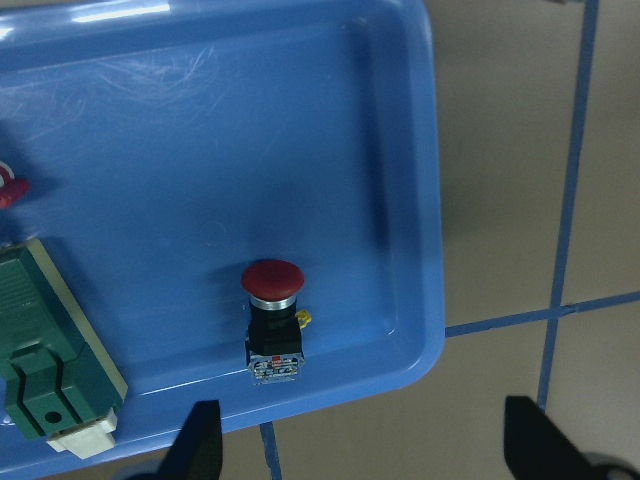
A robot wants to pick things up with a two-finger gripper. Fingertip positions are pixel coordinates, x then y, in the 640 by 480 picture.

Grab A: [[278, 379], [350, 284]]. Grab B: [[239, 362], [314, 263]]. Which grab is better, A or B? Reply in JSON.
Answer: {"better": "B", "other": "slips"}

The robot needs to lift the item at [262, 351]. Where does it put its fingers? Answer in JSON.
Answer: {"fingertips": [[226, 321], [313, 312]]}

